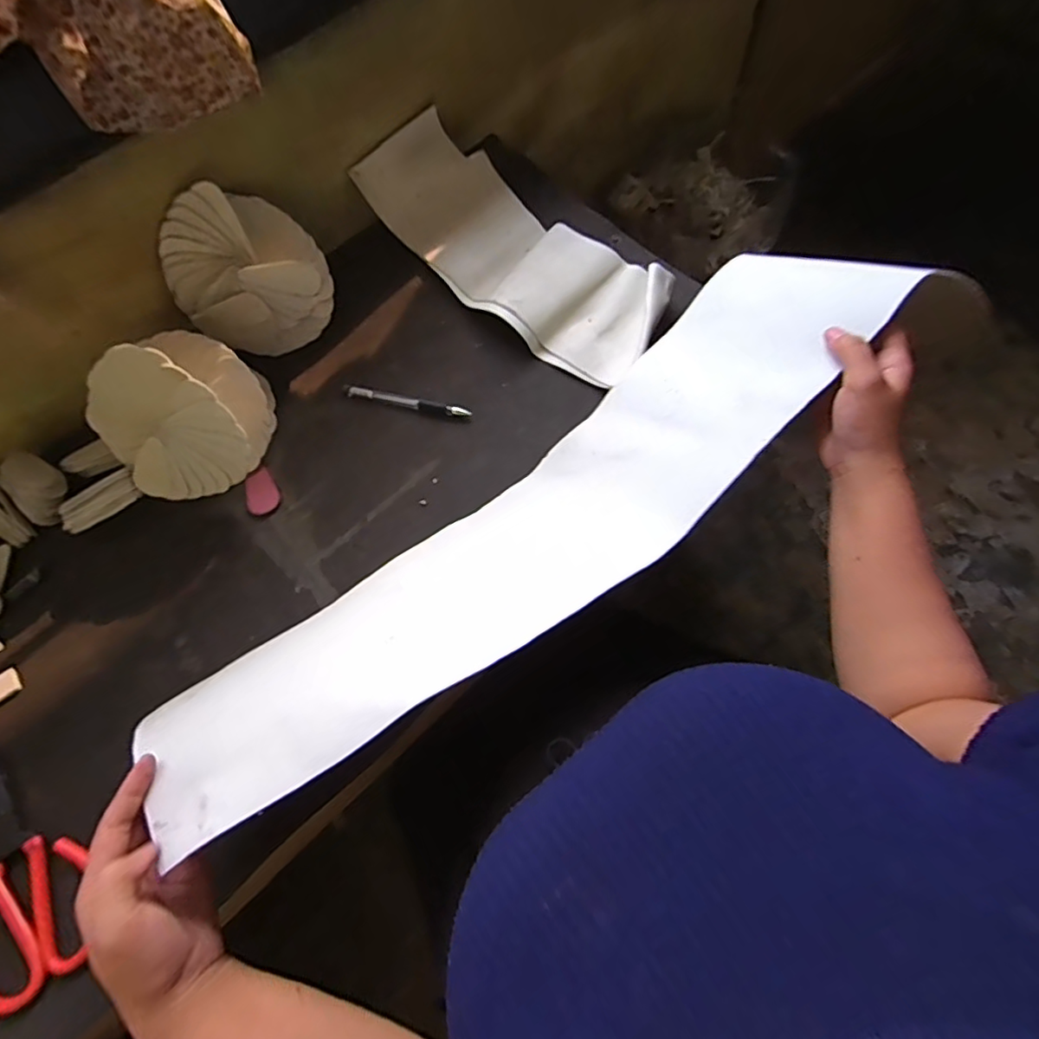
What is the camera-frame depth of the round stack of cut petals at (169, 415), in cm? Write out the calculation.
Edges: (85, 415), (276, 416)
True size across the view ≈ 16.7 cm
Size in the image = √((276 - 85)² + (416 - 415)²) = 191 px
Focal length ≈ 560 px
Distance from the camera = focal length · true size / size in the image = 560 · 16.7 / 191 = 49.0 cm
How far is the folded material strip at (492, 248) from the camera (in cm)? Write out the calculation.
Edges: (366, 155), (646, 350)
True size across the view ≈ 35.0 cm
Size in the image = √((646 - 366)² + (350 - 155)²) = 341 px
Distance from the camera = focal length · true size / size in the image = 560 · 35.0 / 341 = 57.5 cm
